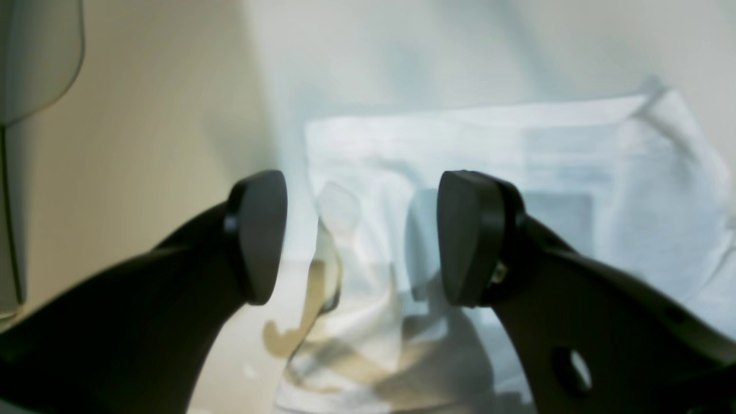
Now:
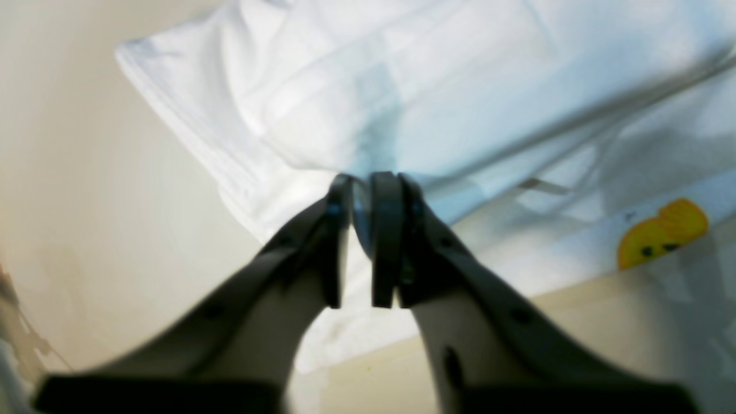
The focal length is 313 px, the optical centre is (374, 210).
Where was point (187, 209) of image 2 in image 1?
out of view
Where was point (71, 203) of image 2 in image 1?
out of view
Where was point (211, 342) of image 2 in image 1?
on the gripper
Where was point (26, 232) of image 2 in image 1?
out of view
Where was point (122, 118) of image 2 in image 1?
out of view
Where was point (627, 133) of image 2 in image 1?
out of view
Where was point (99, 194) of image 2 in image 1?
out of view
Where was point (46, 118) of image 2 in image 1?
out of view
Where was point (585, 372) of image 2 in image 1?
on the gripper
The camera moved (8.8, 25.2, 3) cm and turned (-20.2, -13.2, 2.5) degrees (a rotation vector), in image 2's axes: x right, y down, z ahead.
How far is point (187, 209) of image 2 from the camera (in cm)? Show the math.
In image 1: out of view, so can't triangulate
Depth by eye ≈ 21.0 cm
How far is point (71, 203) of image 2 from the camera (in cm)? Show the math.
In image 1: out of view, so can't triangulate
Depth by eye ≈ 24.9 cm
